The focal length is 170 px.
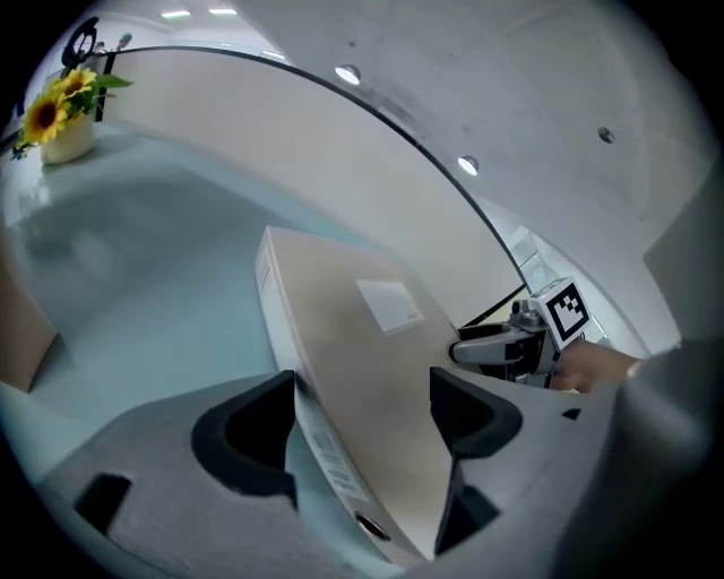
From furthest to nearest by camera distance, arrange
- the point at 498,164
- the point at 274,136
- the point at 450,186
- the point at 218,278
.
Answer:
the point at 498,164 → the point at 450,186 → the point at 274,136 → the point at 218,278

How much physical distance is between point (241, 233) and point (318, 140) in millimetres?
265

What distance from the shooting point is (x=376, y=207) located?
39.3 centimetres

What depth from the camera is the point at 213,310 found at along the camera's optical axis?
0.12m

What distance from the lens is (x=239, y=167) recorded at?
0.30 m

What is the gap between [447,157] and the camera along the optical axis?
4615mm

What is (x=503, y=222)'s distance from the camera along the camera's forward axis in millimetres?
3160

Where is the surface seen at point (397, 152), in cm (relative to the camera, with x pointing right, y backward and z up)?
(7.9, -30.5, 28.8)

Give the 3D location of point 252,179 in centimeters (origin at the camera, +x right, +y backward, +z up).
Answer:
(-23.7, -30.2, 23.6)

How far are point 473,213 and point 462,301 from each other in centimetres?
35.8

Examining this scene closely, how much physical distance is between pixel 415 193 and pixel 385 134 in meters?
0.15

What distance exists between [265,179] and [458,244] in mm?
544

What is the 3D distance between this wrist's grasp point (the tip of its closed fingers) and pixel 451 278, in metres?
0.53

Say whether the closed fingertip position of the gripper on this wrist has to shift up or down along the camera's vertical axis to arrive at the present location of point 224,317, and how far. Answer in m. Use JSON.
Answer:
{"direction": "up", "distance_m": 0.026}

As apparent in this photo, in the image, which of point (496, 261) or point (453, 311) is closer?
point (496, 261)

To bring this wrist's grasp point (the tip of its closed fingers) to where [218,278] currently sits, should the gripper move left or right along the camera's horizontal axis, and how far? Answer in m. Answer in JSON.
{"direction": "left", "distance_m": 0.150}

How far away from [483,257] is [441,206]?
24.0 centimetres

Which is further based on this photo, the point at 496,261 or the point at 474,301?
the point at 474,301

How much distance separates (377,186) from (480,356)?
37.9 cm

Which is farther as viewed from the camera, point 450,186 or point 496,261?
point 496,261

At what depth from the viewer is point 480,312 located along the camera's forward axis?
2.184 ft

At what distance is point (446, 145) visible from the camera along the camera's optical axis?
413.6 cm

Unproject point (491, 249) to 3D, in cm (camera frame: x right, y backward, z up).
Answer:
(41.4, -45.5, 11.6)

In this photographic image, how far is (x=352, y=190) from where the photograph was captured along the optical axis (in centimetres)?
36.7

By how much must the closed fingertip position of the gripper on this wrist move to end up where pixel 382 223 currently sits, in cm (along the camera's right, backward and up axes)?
(4.9, -30.9, 21.4)

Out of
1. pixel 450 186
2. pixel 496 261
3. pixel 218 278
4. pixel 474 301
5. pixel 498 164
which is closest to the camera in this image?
pixel 218 278

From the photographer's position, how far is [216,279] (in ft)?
0.46
